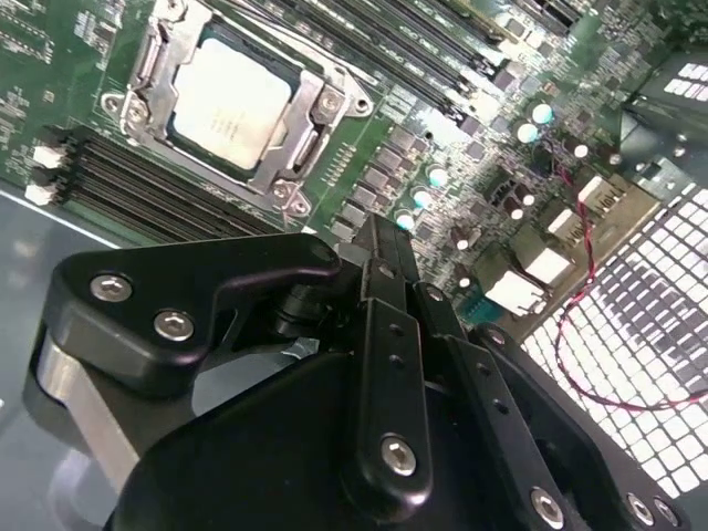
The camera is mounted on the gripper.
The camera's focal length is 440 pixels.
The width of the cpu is 4.4 cm.
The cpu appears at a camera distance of 18.5 cm.
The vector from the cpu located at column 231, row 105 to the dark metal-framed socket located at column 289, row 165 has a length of 3.5 cm.
